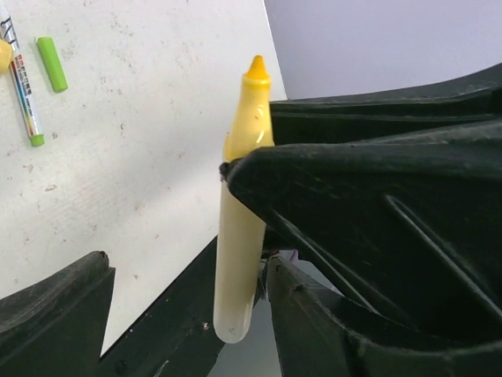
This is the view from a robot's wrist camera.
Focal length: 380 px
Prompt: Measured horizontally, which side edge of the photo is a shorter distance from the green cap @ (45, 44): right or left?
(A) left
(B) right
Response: A

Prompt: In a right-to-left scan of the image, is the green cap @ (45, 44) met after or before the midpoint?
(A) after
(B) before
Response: A

